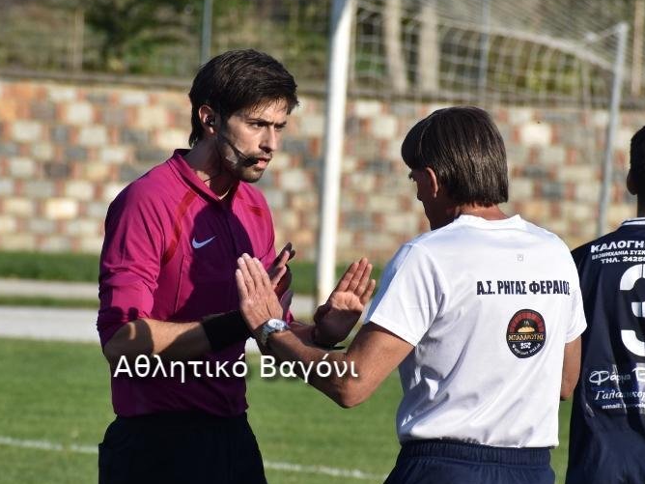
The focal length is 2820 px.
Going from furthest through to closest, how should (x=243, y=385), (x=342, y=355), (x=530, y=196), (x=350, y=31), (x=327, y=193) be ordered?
(x=530, y=196) > (x=350, y=31) > (x=327, y=193) > (x=243, y=385) > (x=342, y=355)

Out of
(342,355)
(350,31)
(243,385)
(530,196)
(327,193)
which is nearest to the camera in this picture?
(342,355)

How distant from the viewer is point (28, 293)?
40.0 m

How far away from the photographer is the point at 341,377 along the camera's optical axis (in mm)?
7598

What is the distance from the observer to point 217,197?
29.3 ft

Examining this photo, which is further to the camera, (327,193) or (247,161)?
(327,193)

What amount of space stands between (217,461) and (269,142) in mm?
999

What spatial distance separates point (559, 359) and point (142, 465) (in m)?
1.42

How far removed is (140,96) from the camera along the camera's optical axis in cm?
4938

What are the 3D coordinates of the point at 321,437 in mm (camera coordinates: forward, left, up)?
(21197, 11, -1469)

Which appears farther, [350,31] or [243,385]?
[350,31]

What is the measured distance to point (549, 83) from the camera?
42931 millimetres

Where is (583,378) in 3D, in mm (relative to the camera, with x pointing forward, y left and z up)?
(9405, -871, -454)

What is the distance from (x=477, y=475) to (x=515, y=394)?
259 millimetres

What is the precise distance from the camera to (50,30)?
51.2m

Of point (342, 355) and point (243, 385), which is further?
point (243, 385)

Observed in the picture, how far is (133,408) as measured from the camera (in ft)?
28.4

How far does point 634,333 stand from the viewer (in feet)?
30.6

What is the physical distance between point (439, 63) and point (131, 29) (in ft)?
32.2

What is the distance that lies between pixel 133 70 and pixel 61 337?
19107 mm

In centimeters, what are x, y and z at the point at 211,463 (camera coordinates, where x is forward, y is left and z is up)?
(867, 34, -68)

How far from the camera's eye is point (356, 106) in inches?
1851

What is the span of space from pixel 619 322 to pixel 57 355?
1967 cm
